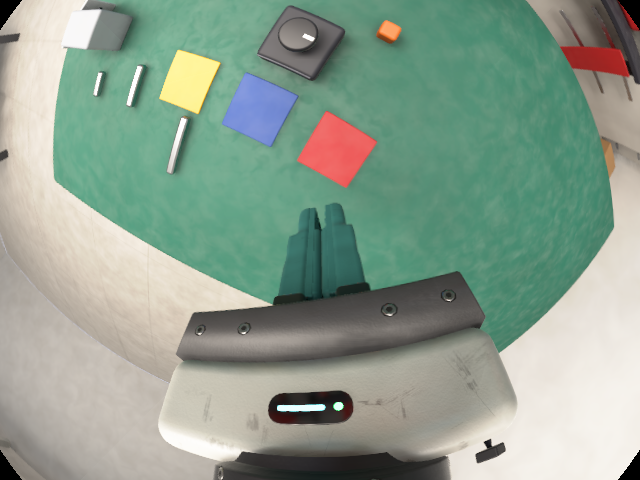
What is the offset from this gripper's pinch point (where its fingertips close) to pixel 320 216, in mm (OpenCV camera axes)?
(-2, -34, 284)

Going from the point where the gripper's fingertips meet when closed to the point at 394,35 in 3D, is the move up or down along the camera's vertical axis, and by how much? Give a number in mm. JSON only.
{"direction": "up", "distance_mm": 292}

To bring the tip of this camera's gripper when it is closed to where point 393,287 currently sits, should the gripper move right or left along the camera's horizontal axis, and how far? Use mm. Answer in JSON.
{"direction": "right", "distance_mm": 19}

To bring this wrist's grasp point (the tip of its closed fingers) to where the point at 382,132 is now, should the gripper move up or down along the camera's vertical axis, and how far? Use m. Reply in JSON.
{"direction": "up", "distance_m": 0.169}

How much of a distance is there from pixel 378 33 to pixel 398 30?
3.1 centimetres

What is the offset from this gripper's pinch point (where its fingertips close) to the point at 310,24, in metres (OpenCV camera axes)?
(-0.016, -0.269, 0.053)

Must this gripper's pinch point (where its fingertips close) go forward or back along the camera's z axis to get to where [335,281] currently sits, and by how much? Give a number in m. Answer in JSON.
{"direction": "back", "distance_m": 0.066}

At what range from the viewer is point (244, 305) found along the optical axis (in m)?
1.701

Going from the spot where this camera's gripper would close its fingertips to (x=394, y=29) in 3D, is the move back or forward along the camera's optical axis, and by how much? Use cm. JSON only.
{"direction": "forward", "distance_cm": 7.4}

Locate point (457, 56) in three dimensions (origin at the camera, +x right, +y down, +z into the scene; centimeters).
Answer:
(23.7, -31.7, 25.7)

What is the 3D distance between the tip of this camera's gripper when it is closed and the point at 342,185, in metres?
0.262

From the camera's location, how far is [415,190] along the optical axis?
402 millimetres

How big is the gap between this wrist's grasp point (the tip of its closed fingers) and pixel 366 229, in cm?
31.1

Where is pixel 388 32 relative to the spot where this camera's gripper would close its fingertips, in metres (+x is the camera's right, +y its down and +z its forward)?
(0.098, -0.295, 0.078)

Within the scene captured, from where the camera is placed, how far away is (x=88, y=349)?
2.523 meters

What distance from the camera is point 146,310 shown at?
1871mm

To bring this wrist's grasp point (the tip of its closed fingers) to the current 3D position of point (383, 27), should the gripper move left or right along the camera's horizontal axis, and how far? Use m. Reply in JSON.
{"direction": "right", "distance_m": 0.090}

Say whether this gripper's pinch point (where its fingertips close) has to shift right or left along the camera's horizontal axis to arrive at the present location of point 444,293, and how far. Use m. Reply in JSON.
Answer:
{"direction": "right", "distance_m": 0.032}

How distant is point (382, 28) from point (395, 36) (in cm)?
2.3

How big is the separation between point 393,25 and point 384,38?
0.090 feet
